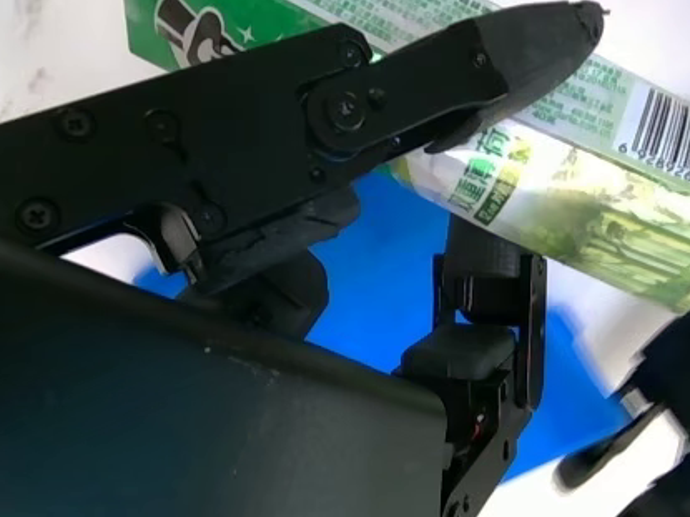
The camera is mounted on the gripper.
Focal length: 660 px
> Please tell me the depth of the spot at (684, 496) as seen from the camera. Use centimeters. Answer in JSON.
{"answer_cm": 30.3}
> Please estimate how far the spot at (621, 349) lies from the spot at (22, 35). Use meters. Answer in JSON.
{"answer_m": 0.391}
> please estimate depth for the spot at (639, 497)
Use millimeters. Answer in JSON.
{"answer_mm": 341}
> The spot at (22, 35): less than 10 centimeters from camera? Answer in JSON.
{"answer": false}
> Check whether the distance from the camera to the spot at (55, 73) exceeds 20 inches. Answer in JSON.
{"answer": false}
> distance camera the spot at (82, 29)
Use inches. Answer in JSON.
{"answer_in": 8.9}
